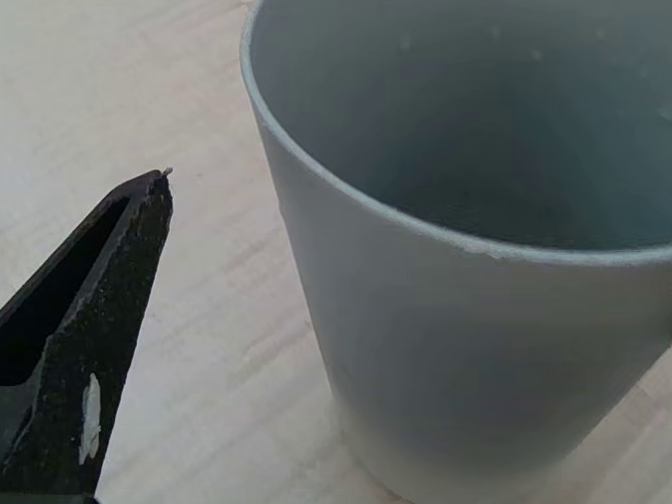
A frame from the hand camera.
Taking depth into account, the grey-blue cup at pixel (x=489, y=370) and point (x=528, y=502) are 93mm apart.
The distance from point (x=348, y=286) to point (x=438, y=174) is 65mm.
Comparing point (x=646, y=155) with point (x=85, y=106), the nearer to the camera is point (x=646, y=155).
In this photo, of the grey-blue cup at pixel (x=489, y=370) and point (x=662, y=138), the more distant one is point (x=662, y=138).
